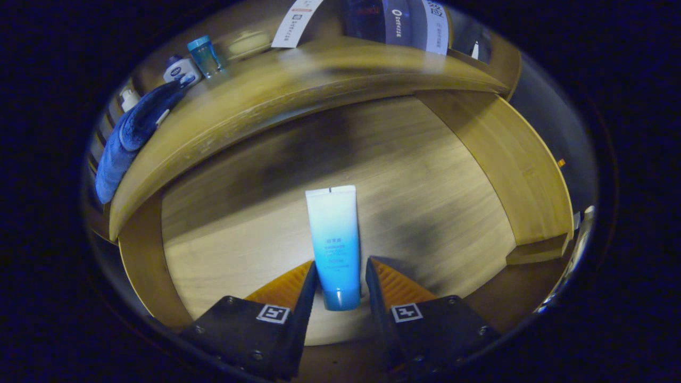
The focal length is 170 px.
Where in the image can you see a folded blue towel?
(133, 135)

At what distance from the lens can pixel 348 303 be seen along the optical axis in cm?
12.3

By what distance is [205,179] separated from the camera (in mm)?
200

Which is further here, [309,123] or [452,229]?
[309,123]

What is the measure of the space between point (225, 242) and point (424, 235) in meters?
0.22

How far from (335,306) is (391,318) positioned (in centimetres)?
8.0

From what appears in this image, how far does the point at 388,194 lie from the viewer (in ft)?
0.56

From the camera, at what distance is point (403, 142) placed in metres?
0.19

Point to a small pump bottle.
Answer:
[130, 99]

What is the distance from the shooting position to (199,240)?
0.17m

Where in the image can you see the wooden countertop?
(298, 88)

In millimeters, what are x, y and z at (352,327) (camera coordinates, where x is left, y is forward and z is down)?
(-7, 129, 152)

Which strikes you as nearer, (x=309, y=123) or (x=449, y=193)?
(x=449, y=193)

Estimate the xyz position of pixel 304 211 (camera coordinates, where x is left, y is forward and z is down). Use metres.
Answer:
(0.041, 0.171, 0.015)

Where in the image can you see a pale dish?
(248, 43)

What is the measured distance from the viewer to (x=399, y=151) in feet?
0.61

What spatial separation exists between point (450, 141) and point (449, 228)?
0.13 m

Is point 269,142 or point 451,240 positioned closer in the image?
point 451,240

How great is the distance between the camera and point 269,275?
15.2cm

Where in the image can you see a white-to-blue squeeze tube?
(333, 229)

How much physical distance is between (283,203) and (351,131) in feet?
0.41

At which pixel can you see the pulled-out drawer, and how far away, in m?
(425,170), 0.175 m

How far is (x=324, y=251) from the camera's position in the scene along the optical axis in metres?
0.14
